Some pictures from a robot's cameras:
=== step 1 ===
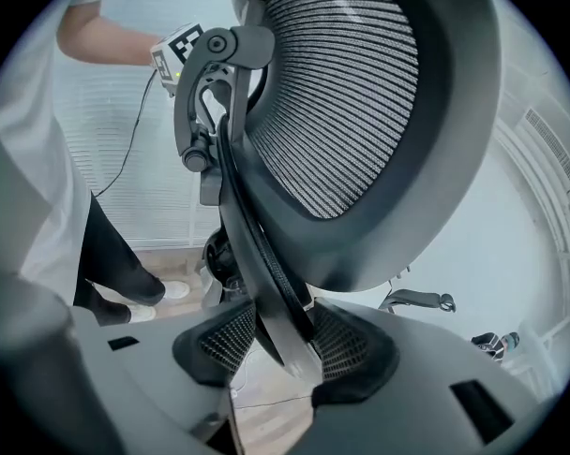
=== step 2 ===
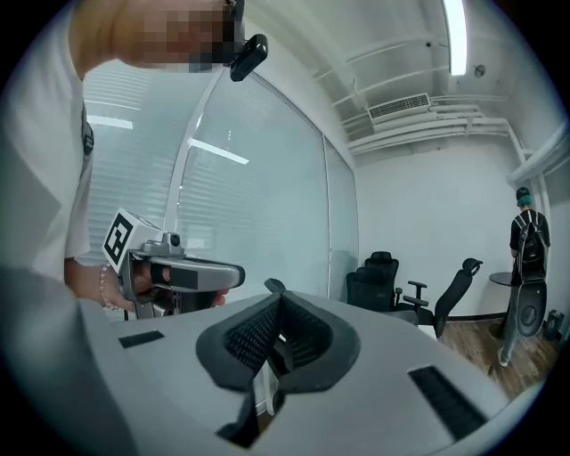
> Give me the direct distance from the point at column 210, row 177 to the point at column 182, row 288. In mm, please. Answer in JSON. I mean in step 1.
{"estimate_mm": 988}
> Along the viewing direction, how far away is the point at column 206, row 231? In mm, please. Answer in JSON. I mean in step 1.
{"estimate_mm": 857}
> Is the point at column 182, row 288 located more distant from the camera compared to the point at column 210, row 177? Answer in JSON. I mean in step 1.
{"estimate": true}
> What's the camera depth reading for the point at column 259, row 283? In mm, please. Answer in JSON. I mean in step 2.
{"estimate_mm": 619}
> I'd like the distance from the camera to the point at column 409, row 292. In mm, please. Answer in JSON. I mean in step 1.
{"estimate_mm": 1103}
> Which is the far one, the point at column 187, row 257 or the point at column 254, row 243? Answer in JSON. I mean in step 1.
{"estimate": "point at column 187, row 257"}
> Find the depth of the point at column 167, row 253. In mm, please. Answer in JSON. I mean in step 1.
{"estimate_mm": 824}
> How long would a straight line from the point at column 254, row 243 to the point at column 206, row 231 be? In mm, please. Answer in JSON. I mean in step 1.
{"estimate_mm": 893}
